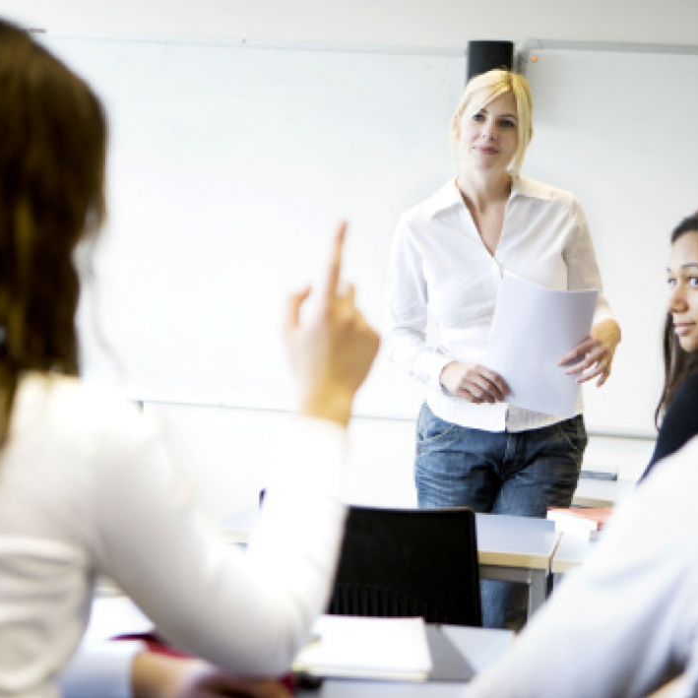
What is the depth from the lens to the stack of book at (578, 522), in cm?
276.4
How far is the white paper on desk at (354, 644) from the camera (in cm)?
151.6
